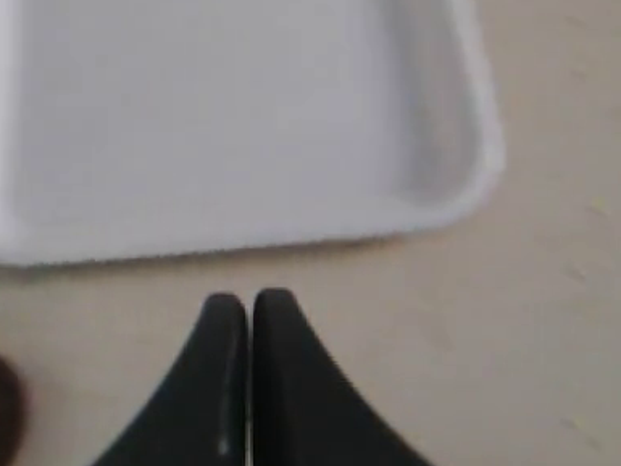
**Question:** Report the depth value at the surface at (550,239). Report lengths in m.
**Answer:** 0.256

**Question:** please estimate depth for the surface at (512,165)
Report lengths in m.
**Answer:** 0.265

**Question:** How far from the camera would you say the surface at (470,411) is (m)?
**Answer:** 0.243

